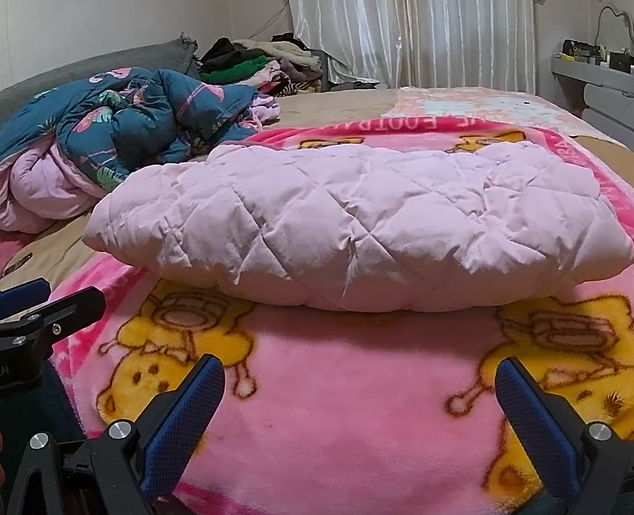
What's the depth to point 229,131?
102.4 centimetres
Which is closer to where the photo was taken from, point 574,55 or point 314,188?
point 314,188
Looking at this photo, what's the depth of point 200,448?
23.1 centimetres
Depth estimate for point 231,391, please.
26.3 centimetres
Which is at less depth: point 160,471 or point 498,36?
point 160,471
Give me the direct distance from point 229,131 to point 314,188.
85.4 centimetres
